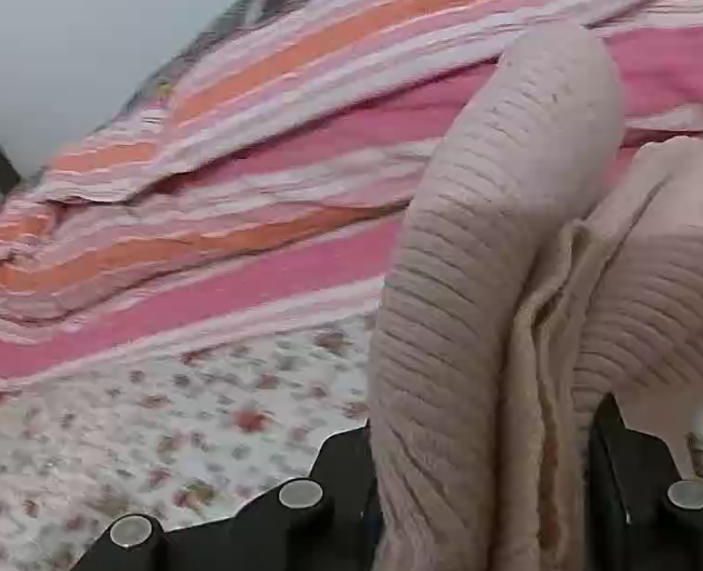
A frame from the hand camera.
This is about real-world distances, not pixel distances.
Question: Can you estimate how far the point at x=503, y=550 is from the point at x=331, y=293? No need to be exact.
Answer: 18 inches.

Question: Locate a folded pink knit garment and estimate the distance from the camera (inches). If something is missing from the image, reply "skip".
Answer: x=510, y=258, 3 inches

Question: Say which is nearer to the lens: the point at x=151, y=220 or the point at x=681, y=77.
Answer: The point at x=681, y=77.

